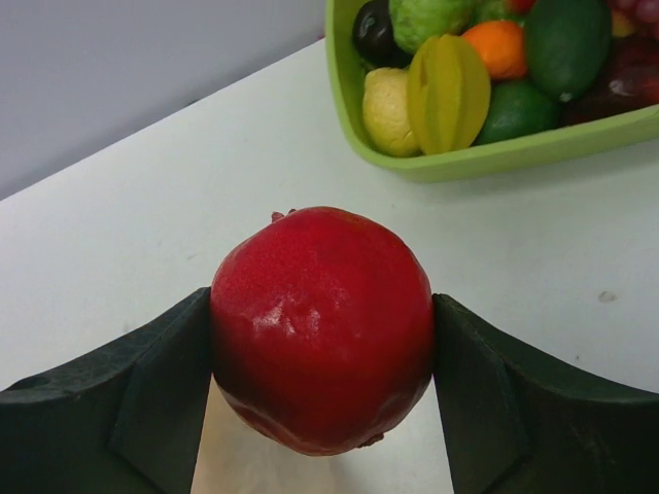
Which way the glossy red fruit at (321, 329) moves to reach the yellow star fruit at (447, 93), left or right in the image: right.
Pushing the tray at (538, 149) to the glossy red fruit at (321, 329) moves it, in depth from the camera, closer
In this photo, the way the glossy red fruit at (321, 329) must go, left or right, to reach the tray at (538, 149) is right.
Pushing the glossy red fruit at (321, 329) to the yellow star fruit at (447, 93) moves it, in depth from the camera, farther
Considering only the image's vertical axis, the way the tray at (538, 149) lies from the glossy red fruit at (321, 329) is up.
